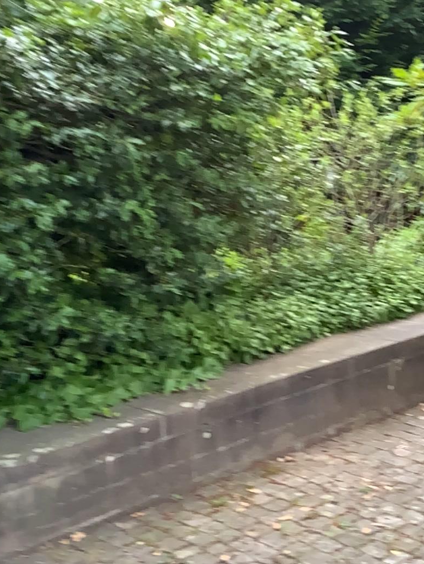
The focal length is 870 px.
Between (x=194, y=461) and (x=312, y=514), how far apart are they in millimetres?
598

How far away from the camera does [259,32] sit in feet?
12.5

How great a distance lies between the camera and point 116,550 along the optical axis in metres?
3.30

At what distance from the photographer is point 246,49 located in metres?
3.84

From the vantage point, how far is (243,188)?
4.16 meters

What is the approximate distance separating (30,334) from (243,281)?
1190 mm

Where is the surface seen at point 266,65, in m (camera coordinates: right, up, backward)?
(0.25, 1.00, -3.95)

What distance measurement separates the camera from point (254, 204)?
4298mm

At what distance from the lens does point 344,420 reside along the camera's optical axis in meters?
4.52

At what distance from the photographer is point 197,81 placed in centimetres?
381

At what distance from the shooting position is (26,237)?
359cm

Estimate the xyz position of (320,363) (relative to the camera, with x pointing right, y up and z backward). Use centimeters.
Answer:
(54, -41, -438)

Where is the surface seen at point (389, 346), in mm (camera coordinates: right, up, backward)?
(953, -348, -4663)

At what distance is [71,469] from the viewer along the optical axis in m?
3.46
